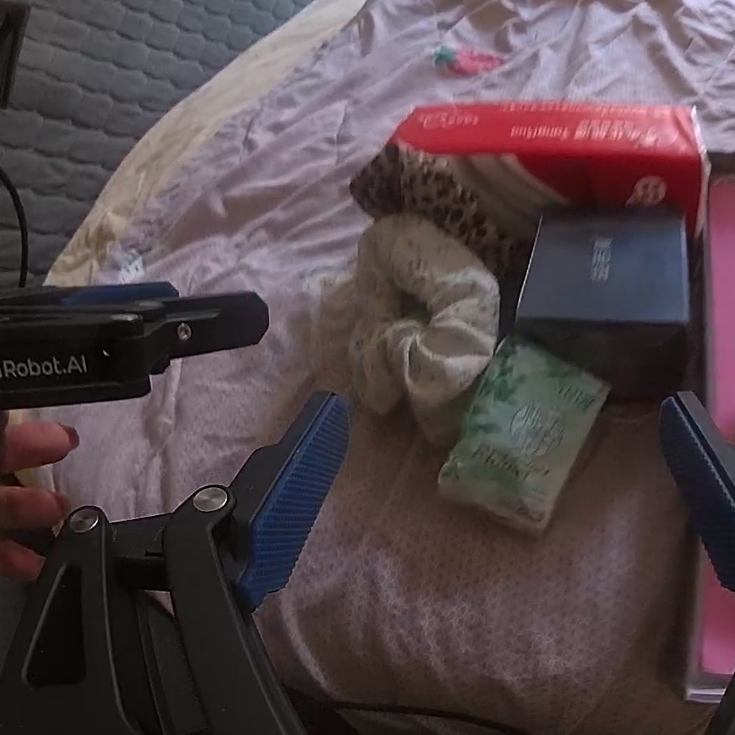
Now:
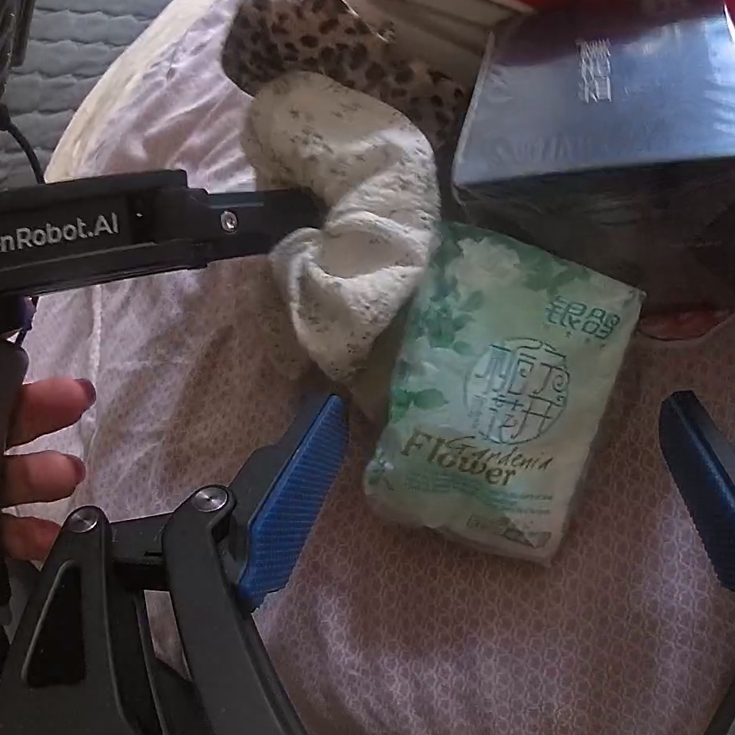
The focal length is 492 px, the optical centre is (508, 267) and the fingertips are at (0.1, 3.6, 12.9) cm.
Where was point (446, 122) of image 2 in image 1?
[502, 265]
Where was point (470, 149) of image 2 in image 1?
[525, 297]
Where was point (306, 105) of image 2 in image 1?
[418, 241]
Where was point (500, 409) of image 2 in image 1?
[527, 437]
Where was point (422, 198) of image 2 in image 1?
[492, 317]
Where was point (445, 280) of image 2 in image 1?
[506, 366]
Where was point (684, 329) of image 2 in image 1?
[632, 412]
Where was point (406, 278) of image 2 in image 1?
[482, 362]
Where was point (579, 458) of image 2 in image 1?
[563, 474]
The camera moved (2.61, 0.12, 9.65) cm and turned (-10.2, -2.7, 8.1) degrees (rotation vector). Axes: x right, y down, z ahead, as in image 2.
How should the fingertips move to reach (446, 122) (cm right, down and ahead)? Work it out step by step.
In image 1: (502, 265)
Lens distortion: small
With the camera's turn undone = (502, 265) rotated by (10.2, 2.7, -8.1) degrees = (519, 176)
Shift in x = 519 − 446 = 73 px
Pixels from centre = 519 − 508 = 11 px
Depth = (focal length × move right − pixels from centre × move ahead) ÷ shift = (492 × 2.61 − 11 × 9.65) ÷ 73 = (1284.12 − 106.15) ÷ 73 = 1177.97 ÷ 73 = 16.1 cm
Right of the camera ≈ -2.1 cm
Down from the camera ≈ -4.9 cm
Offset = (right, down, depth) − fingertips = (-2.1, -4.9, 16.1) − (0.1, 3.6, 12.9) = (-2.2, -8.5, 3.2) cm
Between the fingers? no
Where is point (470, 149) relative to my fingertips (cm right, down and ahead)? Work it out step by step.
In image 1: (525, 297)
Lens distortion: small
With the camera's turn undone = (525, 297) rotated by (10.2, 2.7, -8.1) degrees = (546, 205)
Shift in x = 546 − 470 = 76 px
Pixels from centre = 546 − 508 = 38 px
Depth = (focal length × move right − pixels from centre × move ahead) ÷ shift = (492 × 2.61 − 38 × 9.65) ÷ 76 = (1284.12 − 366.7) ÷ 76 = 917.42 ÷ 76 = 12.1 cm
Right of the camera = (x − centre x) × depth ÷ focal length = (470 − 508) × 12.1 ÷ 492 = -0.9 cm
Down from the camera = (y − centre y) × depth ÷ focal length = (149 − 267) × 12.1 ÷ 492 = -2.9 cm
Offset = (right, down, depth) − fingertips = (-0.9, -2.9, 12.1) − (0.1, 3.6, 12.9) = (-1.0, -6.5, -0.8) cm
Between the fingers? no
